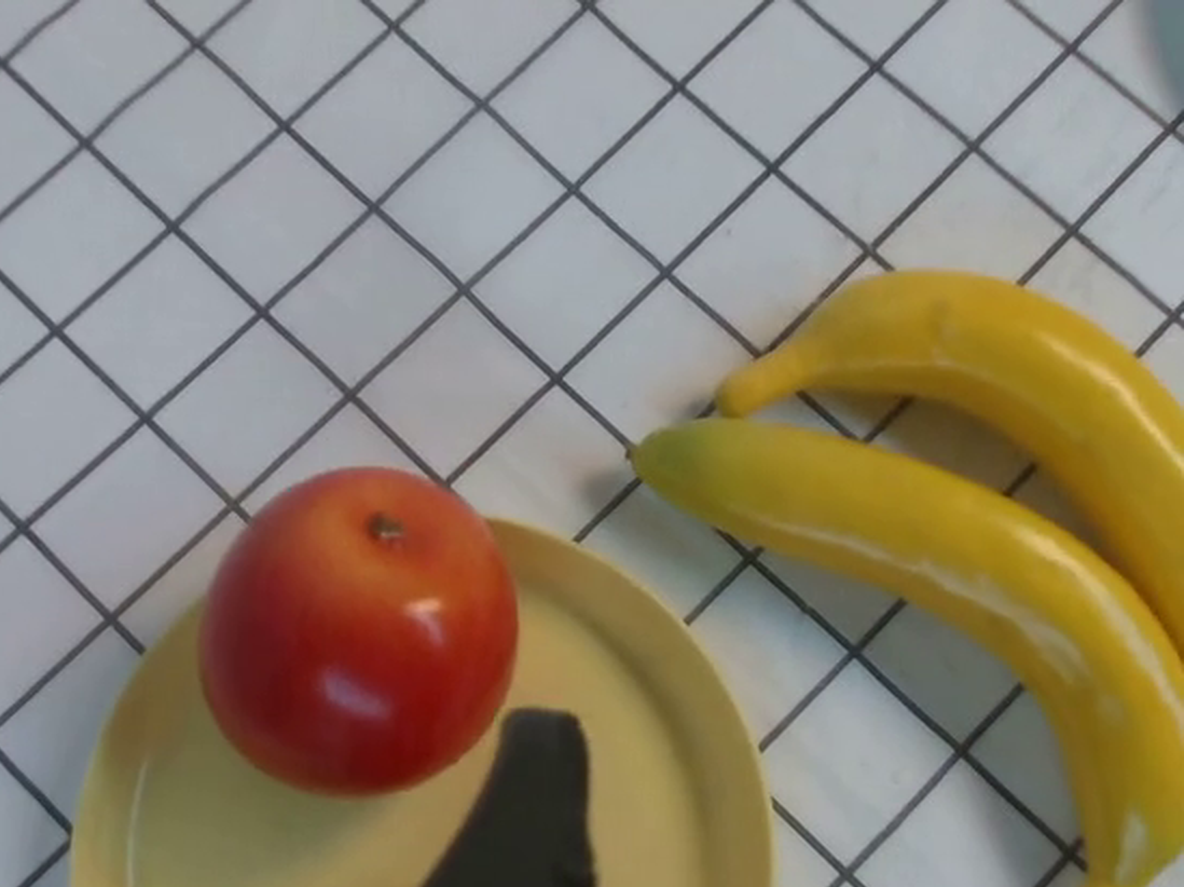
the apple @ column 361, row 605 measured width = 7.4cm
